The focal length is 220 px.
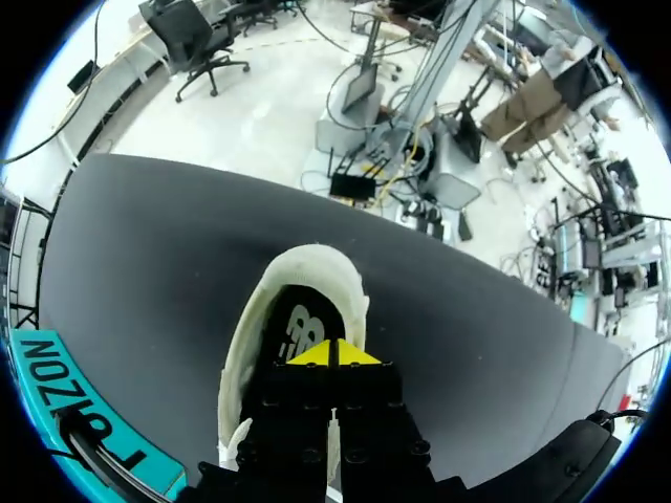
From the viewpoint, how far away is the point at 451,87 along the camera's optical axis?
145.3 cm

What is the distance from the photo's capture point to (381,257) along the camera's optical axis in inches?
8.57

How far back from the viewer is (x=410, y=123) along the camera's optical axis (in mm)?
750

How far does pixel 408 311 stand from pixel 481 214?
1267 mm

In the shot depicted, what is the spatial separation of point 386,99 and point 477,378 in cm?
166.5

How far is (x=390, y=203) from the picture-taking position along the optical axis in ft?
3.08

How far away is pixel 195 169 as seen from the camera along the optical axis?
22.3 cm

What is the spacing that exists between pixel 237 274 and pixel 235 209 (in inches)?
2.77

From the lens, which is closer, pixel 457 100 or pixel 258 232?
pixel 258 232

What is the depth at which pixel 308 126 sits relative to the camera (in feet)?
3.69

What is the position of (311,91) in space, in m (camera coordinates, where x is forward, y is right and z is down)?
(1.209, -0.168, -1.141)

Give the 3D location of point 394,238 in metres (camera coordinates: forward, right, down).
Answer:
(0.224, 0.061, -0.020)

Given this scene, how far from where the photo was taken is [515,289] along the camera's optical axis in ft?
0.74

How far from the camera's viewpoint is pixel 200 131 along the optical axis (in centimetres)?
106.9

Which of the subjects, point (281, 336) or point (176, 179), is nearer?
point (281, 336)

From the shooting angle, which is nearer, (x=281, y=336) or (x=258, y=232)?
(x=281, y=336)

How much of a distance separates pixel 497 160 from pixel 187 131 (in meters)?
2.27
